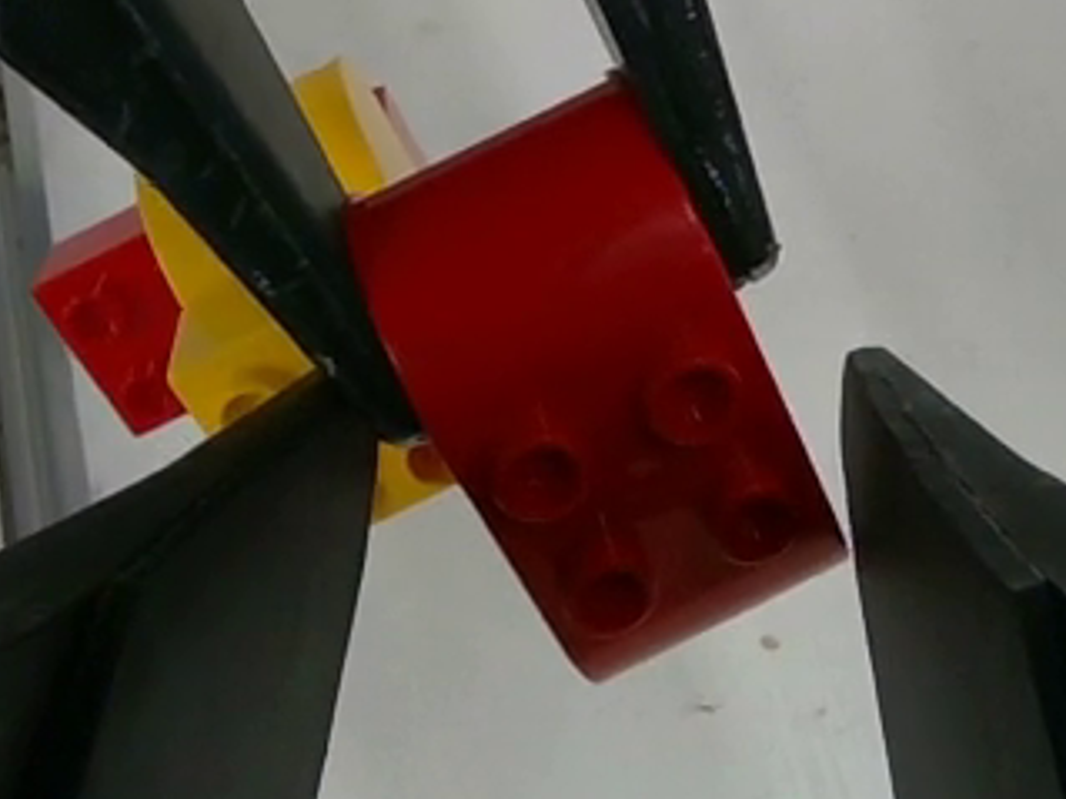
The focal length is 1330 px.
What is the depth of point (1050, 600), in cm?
7.9
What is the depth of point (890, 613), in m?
0.122
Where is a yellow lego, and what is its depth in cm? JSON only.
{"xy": [235, 356], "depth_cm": 16.1}
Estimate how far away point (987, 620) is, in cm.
8.6
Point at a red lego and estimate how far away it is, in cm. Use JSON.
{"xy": [549, 289], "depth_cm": 12.5}
